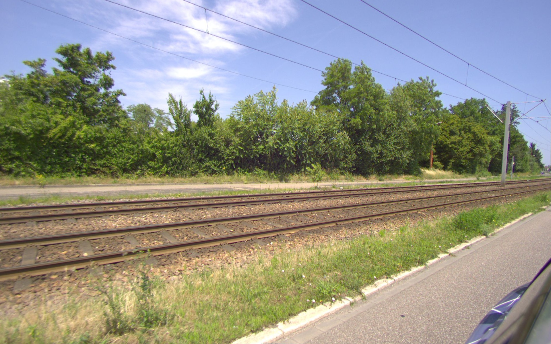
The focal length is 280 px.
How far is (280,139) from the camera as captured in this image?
22.4 meters

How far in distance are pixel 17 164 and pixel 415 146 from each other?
40750 mm

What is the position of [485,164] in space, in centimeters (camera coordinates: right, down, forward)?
(4357, -84, 5805)

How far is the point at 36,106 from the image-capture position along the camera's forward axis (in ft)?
45.1

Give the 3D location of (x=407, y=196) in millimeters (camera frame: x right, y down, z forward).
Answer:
(6721, 1310, 14139)

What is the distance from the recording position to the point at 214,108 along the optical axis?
1952 centimetres

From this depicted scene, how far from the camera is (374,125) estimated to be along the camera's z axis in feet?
92.1

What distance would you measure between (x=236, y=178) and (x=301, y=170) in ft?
22.0

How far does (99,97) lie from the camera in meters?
15.5

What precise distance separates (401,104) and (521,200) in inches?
784

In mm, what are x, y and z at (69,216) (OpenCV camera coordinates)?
(-4747, 1064, 6673)

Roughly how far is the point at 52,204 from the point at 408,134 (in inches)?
1322

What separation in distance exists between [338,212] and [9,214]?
8797 millimetres

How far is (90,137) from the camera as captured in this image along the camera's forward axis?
14749 mm

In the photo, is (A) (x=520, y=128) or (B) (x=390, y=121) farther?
(A) (x=520, y=128)

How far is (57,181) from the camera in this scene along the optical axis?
13485 mm

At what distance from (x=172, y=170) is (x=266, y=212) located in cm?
1165

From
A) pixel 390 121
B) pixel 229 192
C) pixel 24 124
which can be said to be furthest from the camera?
pixel 390 121

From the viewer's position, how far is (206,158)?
19.0 metres

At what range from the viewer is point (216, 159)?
2033cm

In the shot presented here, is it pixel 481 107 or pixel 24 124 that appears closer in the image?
pixel 24 124

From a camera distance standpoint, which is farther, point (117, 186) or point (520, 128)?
point (520, 128)

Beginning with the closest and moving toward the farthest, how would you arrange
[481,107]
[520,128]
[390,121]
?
1. [390,121]
2. [481,107]
3. [520,128]
